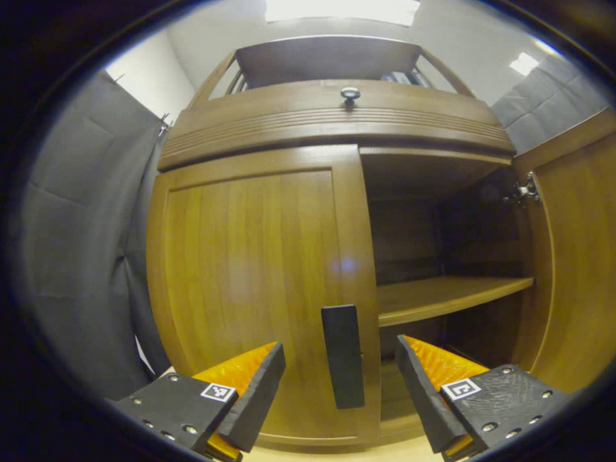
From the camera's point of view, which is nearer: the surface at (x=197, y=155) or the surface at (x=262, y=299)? surface at (x=262, y=299)
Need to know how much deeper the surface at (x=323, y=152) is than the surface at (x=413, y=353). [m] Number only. 0.143
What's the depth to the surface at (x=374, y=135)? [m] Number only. 0.242
